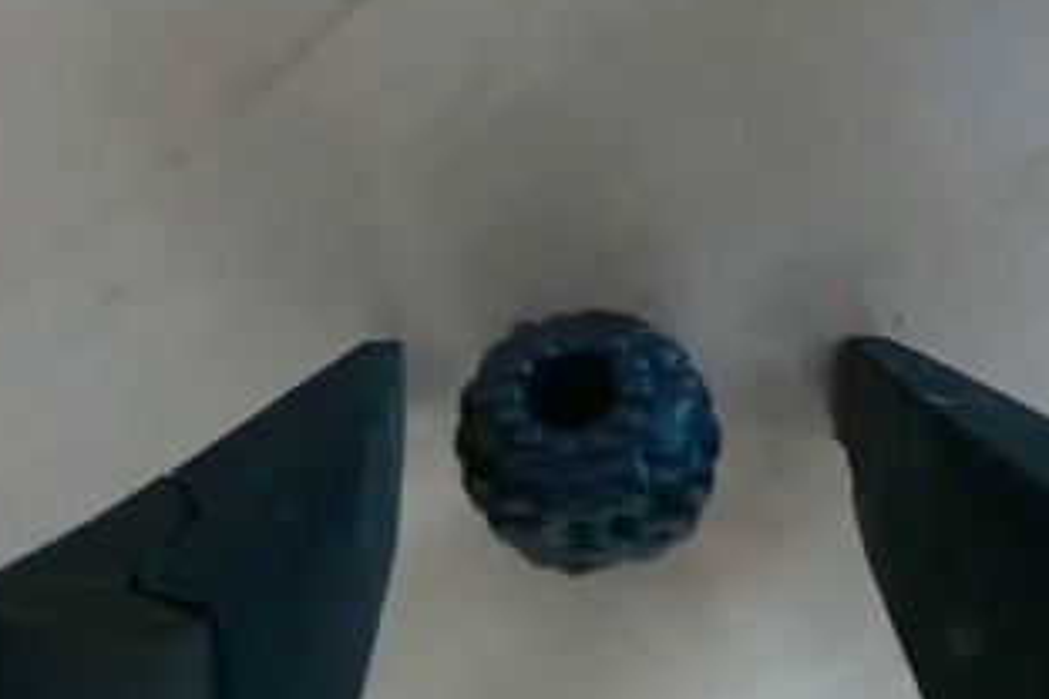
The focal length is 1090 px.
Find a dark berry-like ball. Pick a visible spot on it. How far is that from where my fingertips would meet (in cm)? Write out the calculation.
Where the fingertips would meet: pixel (598, 387), depth ≈ 11.0 cm
Dark berry-like ball: pixel (586, 445), depth ≈ 9.5 cm
Forward = object depth − fingertip depth = 9.5 − 11.0 = -1.5 cm
Right of the fingertips ≈ -0.2 cm
Down from the fingertips ≈ 0.3 cm
Total distance = √(forward² + right² + down²) = √((-1.5)² + (-0.2)² + 0.3²) = 1.5 cm
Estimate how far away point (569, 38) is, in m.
0.10
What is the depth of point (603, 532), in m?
0.10
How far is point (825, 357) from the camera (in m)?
0.11
